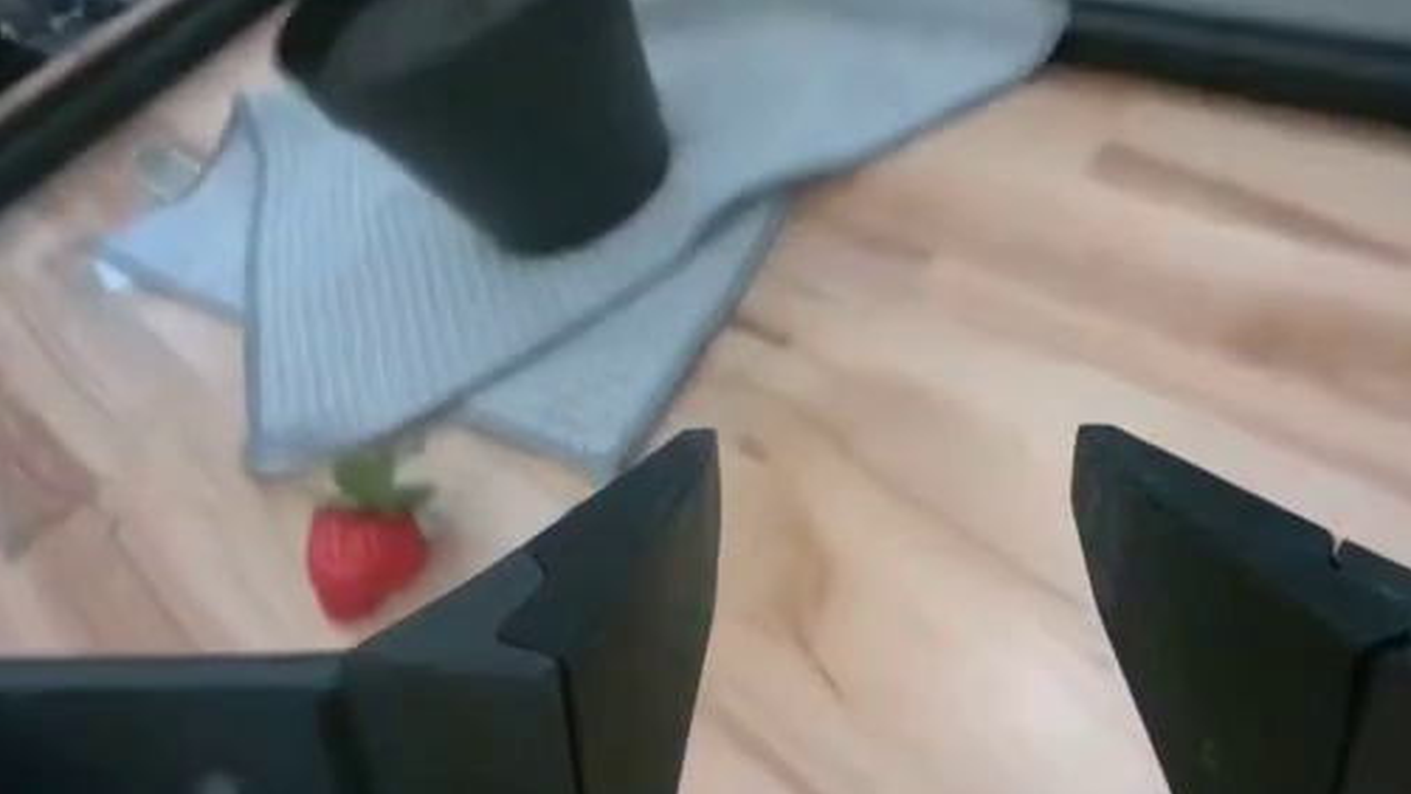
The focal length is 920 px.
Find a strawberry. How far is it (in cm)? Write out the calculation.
Position in the image: (367, 539)
Endpoints: (364, 616), (371, 456)
Apparent span = √((371 − 364)² + (616 − 456)²) = 160 px
Real span ≈ 4.5 cm
Distance = focal length × real span ÷ apparent span = 920 × 4.5 ÷ 160 = 25.9 cm
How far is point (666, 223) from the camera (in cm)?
33.2
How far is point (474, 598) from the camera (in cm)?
6.6
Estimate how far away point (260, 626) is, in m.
0.277
